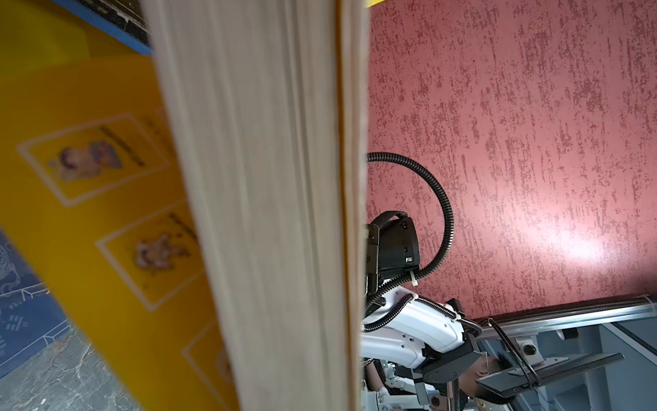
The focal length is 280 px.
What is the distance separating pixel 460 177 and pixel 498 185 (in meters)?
0.088

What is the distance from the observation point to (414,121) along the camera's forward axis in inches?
28.75

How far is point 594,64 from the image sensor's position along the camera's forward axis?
0.671 meters

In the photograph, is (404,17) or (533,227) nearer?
(404,17)

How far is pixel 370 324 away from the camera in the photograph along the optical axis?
0.383m

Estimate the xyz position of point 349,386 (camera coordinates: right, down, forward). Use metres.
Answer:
(0.004, 0.032, 0.053)

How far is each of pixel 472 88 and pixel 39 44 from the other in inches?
30.42

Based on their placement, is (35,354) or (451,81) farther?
(451,81)

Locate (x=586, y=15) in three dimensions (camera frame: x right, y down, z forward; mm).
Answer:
(537, -373, 656)

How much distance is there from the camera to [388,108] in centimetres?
73.1

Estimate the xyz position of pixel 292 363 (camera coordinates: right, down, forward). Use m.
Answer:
(-0.007, 0.027, 0.051)

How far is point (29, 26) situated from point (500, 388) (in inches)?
35.53

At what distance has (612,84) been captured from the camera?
2.213 ft

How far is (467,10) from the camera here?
0.677 metres

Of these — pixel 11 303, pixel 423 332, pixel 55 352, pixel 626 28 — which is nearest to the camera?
pixel 11 303

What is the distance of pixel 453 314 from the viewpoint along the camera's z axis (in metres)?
0.448

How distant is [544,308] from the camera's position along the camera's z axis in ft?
2.548

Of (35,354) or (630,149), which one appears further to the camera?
(630,149)

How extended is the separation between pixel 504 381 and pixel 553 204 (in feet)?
1.319

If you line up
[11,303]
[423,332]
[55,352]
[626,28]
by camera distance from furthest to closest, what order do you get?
[626,28]
[423,332]
[55,352]
[11,303]

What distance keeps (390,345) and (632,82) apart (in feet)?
2.439

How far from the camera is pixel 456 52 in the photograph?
27.34 inches

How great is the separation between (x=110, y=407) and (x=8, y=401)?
90mm
